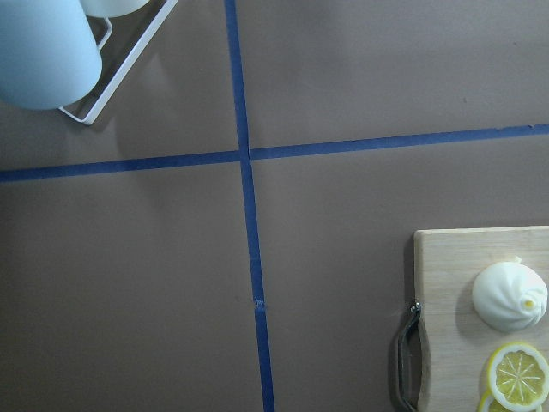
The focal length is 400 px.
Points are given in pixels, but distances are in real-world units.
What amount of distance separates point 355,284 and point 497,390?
5.87 inches

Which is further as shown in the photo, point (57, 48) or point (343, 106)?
point (343, 106)

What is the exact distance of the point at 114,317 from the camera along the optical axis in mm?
351

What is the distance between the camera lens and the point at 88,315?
1.147 feet

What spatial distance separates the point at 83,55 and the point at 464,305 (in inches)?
14.08

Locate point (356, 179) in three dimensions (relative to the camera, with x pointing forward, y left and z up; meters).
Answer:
(0.361, -0.074, 0.026)

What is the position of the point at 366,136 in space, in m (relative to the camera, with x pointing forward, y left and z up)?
(0.362, -0.083, 0.065)

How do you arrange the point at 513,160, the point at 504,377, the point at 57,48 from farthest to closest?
the point at 513,160
the point at 504,377
the point at 57,48

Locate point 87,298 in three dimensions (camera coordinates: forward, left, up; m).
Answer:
(0.350, 0.164, -0.079)

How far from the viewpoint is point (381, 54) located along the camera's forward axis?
14.26 inches

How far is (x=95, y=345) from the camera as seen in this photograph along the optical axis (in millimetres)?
350

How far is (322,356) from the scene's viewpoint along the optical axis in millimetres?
360

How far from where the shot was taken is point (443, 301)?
34.9 centimetres

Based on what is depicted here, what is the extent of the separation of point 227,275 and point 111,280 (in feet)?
0.332

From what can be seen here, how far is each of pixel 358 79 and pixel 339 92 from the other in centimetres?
2.1

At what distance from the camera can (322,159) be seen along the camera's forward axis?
36.0 cm

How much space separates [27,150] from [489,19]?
1.418 ft

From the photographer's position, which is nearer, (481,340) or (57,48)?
(57,48)

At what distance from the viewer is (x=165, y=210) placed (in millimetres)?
353

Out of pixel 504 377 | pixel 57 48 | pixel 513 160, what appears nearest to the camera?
pixel 57 48

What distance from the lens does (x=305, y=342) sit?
1.178 ft

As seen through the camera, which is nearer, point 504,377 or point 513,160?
point 504,377

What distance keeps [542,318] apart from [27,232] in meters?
0.461
